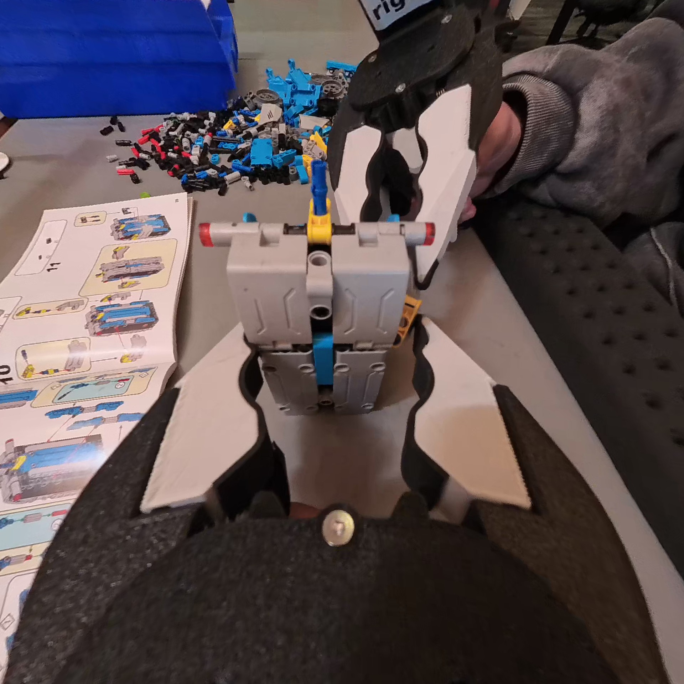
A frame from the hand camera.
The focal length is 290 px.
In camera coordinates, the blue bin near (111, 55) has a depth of three hundred twenty millimetres.
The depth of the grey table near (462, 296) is two hundred thirty-three millimetres.
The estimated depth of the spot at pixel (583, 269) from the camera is two hundred twenty-eight millimetres.
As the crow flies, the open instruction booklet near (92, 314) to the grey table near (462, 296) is two hundred seventy-one millimetres.
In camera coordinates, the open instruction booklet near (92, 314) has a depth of one hundred ninety-five millimetres.
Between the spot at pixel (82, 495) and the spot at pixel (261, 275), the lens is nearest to the spot at pixel (82, 495).
